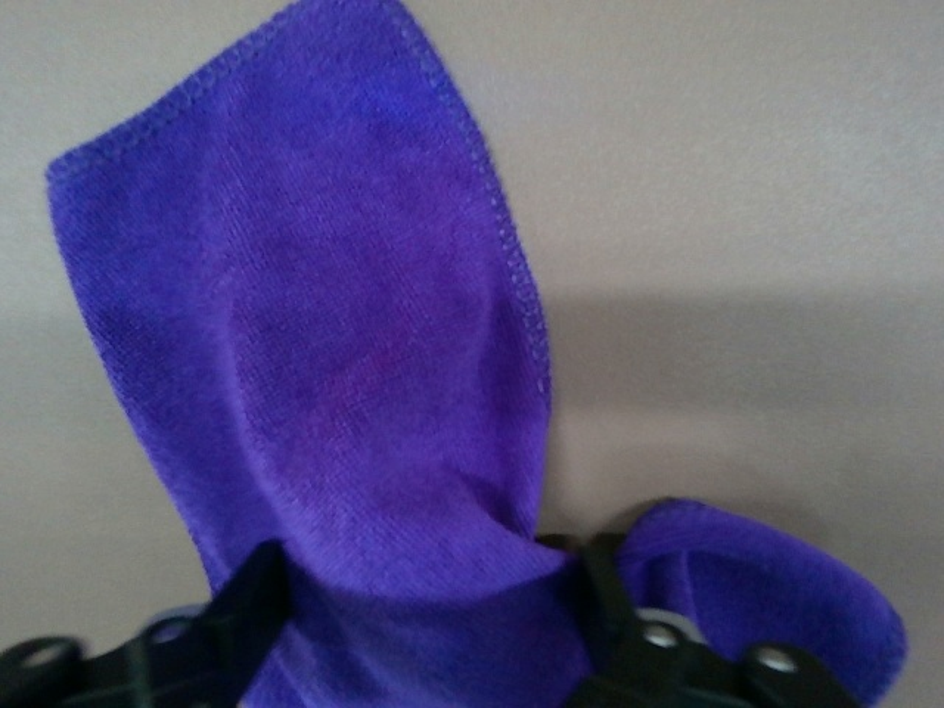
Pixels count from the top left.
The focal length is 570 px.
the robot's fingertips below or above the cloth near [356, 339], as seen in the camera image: below
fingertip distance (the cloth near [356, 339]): 7.3 cm
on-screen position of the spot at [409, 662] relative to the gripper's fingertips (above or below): below
